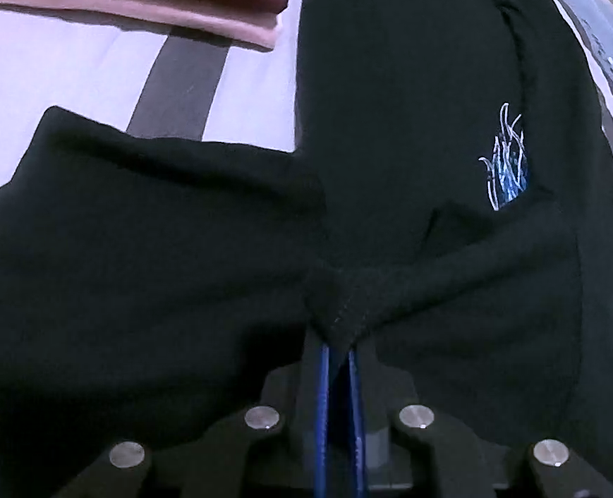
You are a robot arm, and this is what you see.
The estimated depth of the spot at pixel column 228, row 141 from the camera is 0.23 metres.
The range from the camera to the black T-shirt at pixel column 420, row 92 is 0.31 metres.
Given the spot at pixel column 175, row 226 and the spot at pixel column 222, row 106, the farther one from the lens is the spot at pixel column 222, row 106.
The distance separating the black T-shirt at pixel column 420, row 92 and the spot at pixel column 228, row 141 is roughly 0.16 metres.
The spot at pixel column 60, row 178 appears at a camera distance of 0.18 metres.
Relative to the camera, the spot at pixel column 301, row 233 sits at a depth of 0.22 metres.
